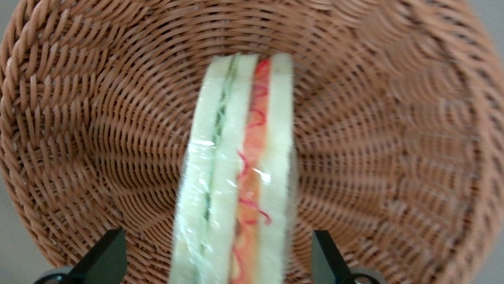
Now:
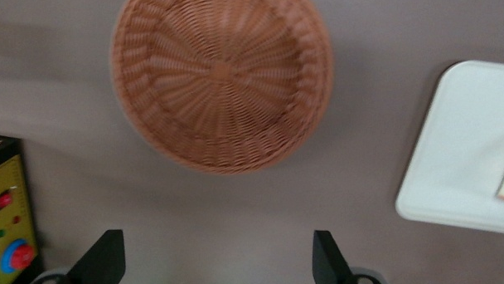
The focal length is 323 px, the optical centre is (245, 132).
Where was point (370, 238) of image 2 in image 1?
out of view
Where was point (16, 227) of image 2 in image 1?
out of view
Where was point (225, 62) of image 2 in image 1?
hidden
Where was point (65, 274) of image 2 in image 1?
on the gripper
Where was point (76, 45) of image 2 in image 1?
out of view
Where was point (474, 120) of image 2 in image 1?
out of view
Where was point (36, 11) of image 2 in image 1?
out of view
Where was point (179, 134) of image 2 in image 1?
[101, 232]
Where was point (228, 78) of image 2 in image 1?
hidden
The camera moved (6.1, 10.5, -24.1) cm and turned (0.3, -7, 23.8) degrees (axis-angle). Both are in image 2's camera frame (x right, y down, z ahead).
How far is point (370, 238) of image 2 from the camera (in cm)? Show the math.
Match in image 1: out of view, so can't triangulate
Depth ~ 56.9 cm
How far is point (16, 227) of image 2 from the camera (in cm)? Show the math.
Match in image 1: out of view, so can't triangulate
Depth ~ 55.9 cm
